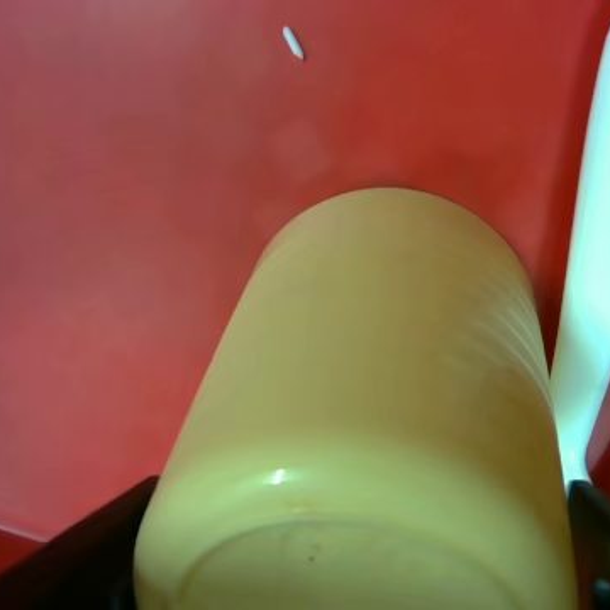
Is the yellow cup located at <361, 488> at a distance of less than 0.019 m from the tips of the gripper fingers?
Nope.
